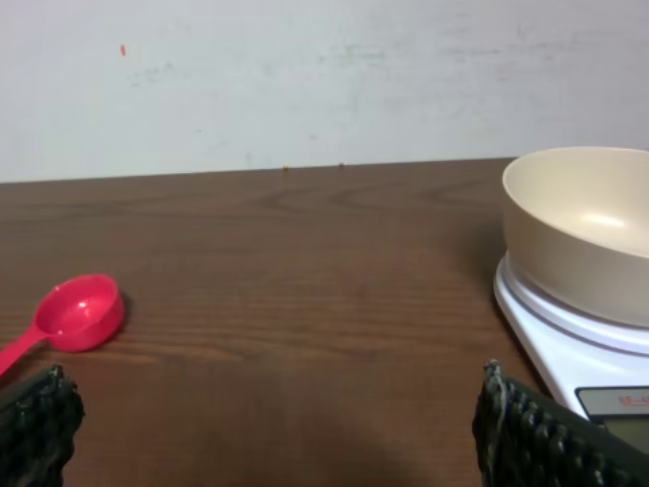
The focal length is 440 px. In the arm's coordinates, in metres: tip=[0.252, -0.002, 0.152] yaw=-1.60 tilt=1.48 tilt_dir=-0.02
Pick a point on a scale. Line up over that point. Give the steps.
Scale: at (623, 372)
Spot straight below the gripper: below the image
Offset right in the image ≈ 0.202 m
Offset up in the image ≈ 0.121 m
Image right, in the arm's axes = (cos(yaw), sin(yaw)) = (cos(-1.60), sin(-1.60)) = (-0.029, -1.000)
Image up, in the arm's axes = (-sin(yaw), cos(yaw)) = (1.000, -0.029)
Move = offset right · image right + offset up · image up = 0.202 · (-0.029, -1.000) + 0.121 · (1.000, -0.029) = (0.115, -0.206) m
Goal = tip + move = (0.252, -0.002) + (0.115, -0.206) = (0.367, -0.208) m
Distance to move = √(0.115² + (-0.206)²) = 0.236 m
Already lined up (within 0.02 m)? 0.236 ≥ 0.02, so no
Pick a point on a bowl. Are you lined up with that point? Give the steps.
Bowl: at (606, 218)
Spot straight below the gripper: below the image
Offset right in the image ≈ 0.261 m
Offset up in the image ≈ 0.250 m
Image right, in the arm's axes = (cos(yaw), sin(yaw)) = (cos(-1.60), sin(-1.60)) = (-0.029, -1.000)
Image up, in the arm's axes = (-sin(yaw), cos(yaw)) = (1.000, -0.029)
Move = offset right · image right + offset up · image up = 0.261 · (-0.029, -1.000) + 0.250 · (1.000, -0.029) = (0.242, -0.268) m
Goal = tip + move = (0.252, -0.002) + (0.242, -0.268) = (0.494, -0.270) m
Distance to move = √(0.242² + (-0.268)²) = 0.361 m
Lined up (within 0.02 m)? 0.361 ≥ 0.02, so no
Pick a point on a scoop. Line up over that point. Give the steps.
Scoop: at (80, 310)
Spot straight below the gripper: below the image
Offset right in the image ≈ -0.171 m
Offset up in the image ≈ 0.211 m
Image right, in the arm's axes = (cos(yaw), sin(yaw)) = (cos(-1.60), sin(-1.60)) = (-0.029, -1.000)
Image up, in the arm's axes = (-sin(yaw), cos(yaw)) = (1.000, -0.029)
Move = offset right · image right + offset up · image up = -0.171 · (-0.029, -1.000) + 0.211 · (1.000, -0.029) = (0.216, 0.165) m
Goal = tip + move = (0.252, -0.002) + (0.216, 0.165) = (0.468, 0.163) m
Distance to move = √(0.216² + 0.165²) = 0.272 m
Already lined up (within 0.02 m)? 0.272 ≥ 0.02, so no
